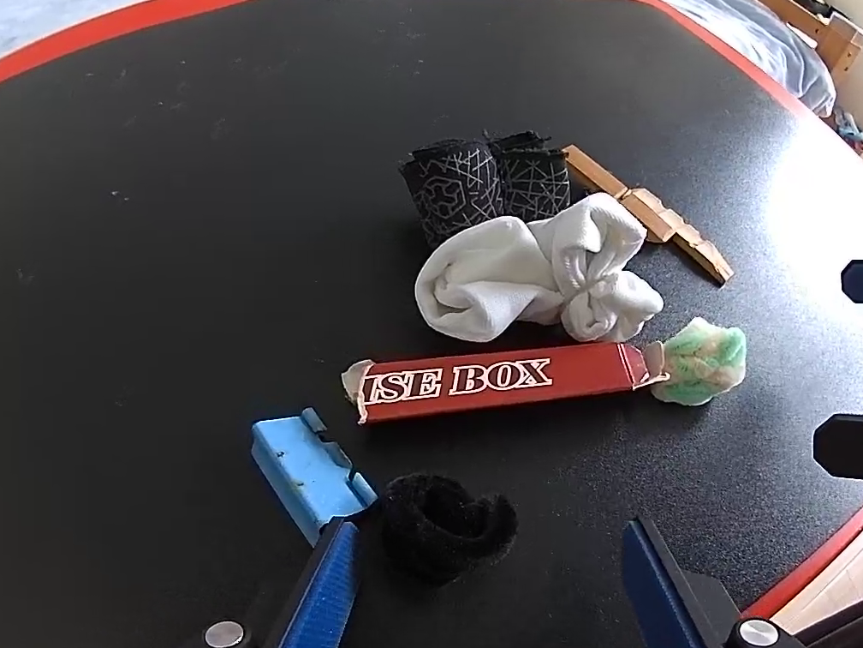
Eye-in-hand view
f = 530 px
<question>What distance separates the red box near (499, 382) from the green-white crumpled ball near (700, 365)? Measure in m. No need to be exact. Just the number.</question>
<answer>0.07</answer>
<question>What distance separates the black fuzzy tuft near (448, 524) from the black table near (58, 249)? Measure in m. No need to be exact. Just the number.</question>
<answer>0.18</answer>
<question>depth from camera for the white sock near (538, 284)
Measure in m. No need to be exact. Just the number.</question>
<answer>0.15</answer>
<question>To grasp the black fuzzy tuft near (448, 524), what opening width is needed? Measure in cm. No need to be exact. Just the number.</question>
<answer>3</answer>
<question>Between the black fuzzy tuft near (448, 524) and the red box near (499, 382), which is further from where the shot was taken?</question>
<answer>red box</answer>
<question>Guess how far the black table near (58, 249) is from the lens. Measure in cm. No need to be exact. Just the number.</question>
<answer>15</answer>
